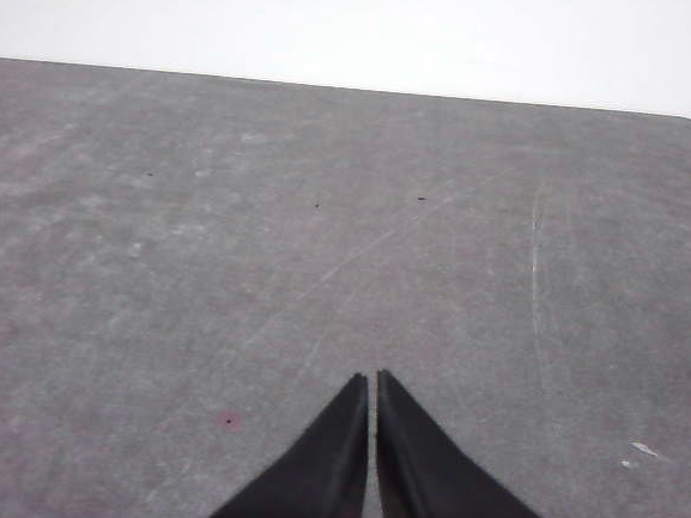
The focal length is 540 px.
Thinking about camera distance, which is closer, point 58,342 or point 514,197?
point 58,342

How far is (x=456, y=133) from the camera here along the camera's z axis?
0.580 meters

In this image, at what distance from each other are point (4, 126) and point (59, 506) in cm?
43.5

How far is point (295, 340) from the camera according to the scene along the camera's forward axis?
0.300m

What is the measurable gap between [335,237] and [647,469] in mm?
237

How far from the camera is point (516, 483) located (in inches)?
9.08

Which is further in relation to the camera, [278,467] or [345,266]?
[345,266]

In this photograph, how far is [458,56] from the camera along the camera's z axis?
25.87 inches

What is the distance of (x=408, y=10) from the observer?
24.98 inches

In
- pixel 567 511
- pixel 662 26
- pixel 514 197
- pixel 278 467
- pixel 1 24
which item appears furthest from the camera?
pixel 1 24

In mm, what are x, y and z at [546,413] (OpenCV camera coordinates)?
(99, 76, 263)

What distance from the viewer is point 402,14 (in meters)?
0.638

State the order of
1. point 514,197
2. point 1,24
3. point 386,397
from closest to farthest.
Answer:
point 386,397, point 514,197, point 1,24

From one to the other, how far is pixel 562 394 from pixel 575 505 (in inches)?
2.48

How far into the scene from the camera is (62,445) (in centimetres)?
23.9

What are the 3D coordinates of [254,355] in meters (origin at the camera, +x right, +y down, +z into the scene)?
(-0.048, 0.051, 0.288)

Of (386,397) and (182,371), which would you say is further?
(182,371)

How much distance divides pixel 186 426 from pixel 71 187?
265 mm

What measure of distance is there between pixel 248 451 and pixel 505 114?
0.533m

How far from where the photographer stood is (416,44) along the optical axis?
65.4 cm

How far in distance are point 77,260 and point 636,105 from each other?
0.647 m

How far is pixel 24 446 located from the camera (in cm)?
23.7

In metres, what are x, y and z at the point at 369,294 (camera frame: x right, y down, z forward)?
(0.015, 0.022, 0.337)
